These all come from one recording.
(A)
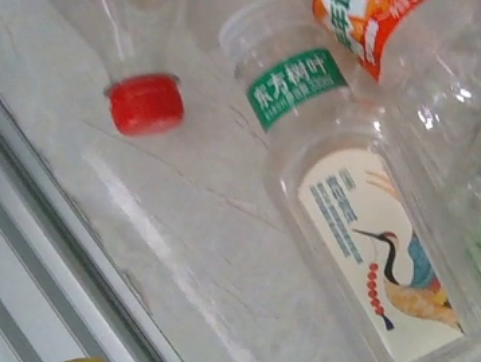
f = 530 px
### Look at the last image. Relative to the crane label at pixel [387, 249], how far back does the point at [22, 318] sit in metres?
0.098 metres.

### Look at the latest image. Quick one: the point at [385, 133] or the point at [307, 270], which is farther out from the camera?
The point at [307, 270].

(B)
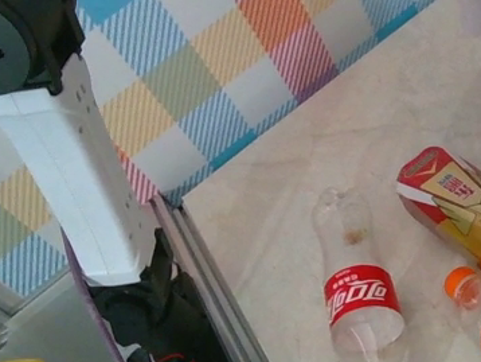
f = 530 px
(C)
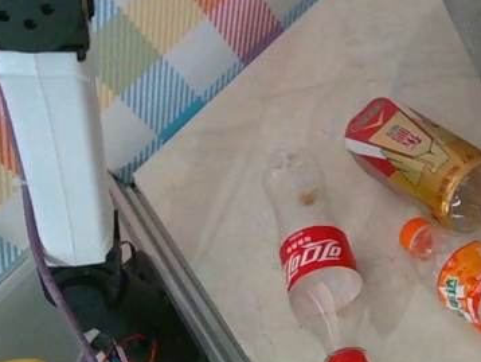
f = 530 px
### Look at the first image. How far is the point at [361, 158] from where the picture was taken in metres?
0.185 metres.

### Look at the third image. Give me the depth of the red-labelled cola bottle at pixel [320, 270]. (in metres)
0.409 metres.

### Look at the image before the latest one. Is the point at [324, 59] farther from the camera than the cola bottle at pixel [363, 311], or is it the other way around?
The point at [324, 59].

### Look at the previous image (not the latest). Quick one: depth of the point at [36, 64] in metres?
0.331 metres.

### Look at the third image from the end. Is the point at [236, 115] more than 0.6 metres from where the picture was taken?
No.

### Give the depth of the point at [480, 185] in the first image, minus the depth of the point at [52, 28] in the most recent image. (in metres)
-0.134 metres.

